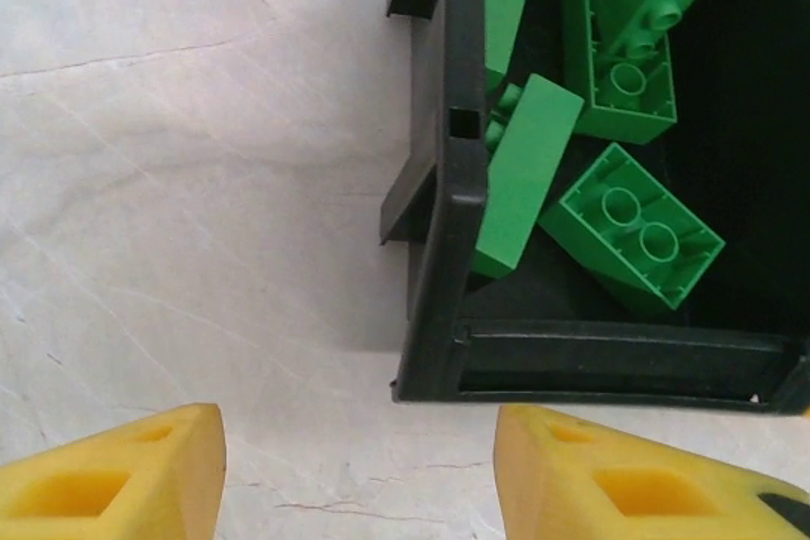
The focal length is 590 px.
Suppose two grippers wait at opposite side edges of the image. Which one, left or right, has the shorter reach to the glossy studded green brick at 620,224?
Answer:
right
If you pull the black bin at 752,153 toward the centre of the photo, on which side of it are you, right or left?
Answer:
left
